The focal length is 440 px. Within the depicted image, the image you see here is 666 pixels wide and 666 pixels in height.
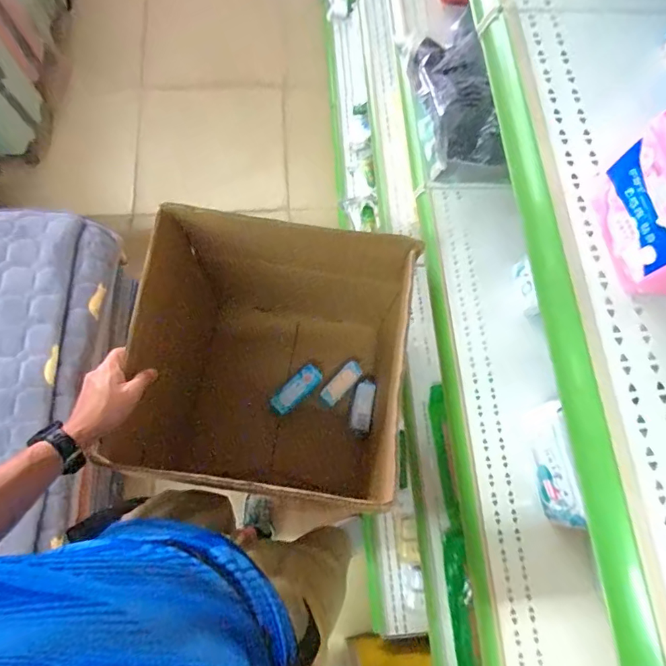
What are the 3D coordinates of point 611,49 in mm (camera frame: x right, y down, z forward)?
(295, -301, 471)

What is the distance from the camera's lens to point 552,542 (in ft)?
2.004

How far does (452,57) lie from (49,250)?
0.951 m

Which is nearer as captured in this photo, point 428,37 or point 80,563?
point 80,563

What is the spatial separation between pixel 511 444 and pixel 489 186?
16.62 inches

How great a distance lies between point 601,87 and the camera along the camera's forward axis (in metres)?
0.453

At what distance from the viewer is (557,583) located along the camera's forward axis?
596mm

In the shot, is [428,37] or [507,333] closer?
[507,333]

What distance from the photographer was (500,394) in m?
0.675

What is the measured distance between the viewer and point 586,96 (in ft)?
1.468

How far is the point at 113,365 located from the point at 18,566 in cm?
31.8

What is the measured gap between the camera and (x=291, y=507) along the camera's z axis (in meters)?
1.354

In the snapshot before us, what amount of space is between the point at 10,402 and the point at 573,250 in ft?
3.609

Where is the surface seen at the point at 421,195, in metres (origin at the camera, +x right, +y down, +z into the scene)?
(0.156, -0.242, 0.781)

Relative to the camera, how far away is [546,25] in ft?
1.543

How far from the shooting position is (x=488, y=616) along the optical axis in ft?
1.944

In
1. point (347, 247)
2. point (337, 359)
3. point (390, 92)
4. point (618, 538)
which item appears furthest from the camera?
point (390, 92)

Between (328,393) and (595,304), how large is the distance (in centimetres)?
68.9

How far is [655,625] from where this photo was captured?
31.3 cm

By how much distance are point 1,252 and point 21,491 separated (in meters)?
0.837

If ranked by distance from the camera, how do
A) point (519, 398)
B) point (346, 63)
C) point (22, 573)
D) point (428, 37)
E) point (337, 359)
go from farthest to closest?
point (346, 63)
point (337, 359)
point (428, 37)
point (519, 398)
point (22, 573)

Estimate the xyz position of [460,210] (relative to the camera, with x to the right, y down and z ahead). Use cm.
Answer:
(21.9, -21.0, 76.3)

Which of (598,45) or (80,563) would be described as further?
(598,45)
